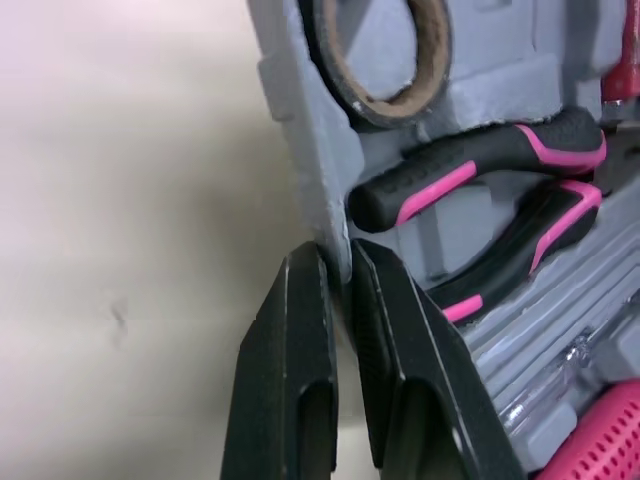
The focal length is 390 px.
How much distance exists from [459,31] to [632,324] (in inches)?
4.86

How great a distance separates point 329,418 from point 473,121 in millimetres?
93

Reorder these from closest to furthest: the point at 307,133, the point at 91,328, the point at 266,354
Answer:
the point at 266,354 < the point at 307,133 < the point at 91,328

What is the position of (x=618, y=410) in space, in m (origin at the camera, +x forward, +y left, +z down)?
(0.134, -0.103, 0.059)

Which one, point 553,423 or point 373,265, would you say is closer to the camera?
point 373,265

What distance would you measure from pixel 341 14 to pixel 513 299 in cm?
10.1

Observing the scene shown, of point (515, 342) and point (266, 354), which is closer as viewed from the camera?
point (266, 354)

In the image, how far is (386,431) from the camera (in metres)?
0.063

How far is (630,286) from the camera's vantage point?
0.497 ft

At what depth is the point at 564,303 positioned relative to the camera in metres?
0.137

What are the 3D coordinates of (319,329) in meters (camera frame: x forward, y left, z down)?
(0.063, 0.000, 0.014)

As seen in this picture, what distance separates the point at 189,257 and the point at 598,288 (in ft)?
0.485

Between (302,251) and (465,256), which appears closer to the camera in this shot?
(302,251)

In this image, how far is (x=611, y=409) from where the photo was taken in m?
0.134

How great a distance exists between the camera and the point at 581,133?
0.134 metres

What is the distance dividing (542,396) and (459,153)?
0.086 m

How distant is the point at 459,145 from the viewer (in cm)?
10.9

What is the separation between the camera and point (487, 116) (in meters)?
0.116

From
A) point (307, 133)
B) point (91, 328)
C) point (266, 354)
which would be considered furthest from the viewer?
point (91, 328)

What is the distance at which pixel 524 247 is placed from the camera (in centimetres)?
12.8

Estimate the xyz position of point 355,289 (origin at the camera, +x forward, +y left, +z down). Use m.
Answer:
(0.081, -0.007, 0.010)

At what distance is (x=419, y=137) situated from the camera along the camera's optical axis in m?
0.113

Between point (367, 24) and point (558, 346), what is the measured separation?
12.0 cm
